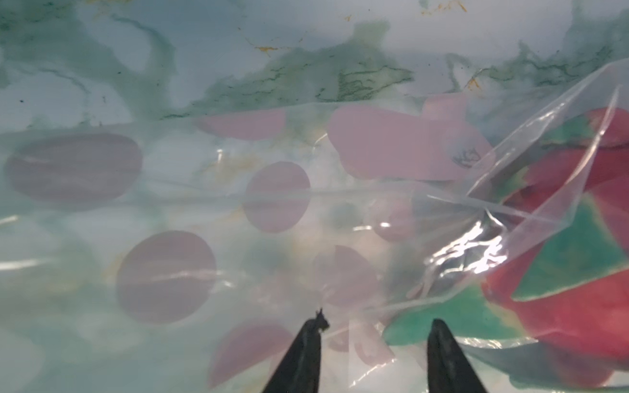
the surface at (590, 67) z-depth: 146 millimeters
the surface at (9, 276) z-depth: 184 millimeters
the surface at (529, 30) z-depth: 141 millimeters
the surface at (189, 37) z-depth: 147 millimeters
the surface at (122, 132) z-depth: 161 millimeters
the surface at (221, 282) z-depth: 187 millimeters
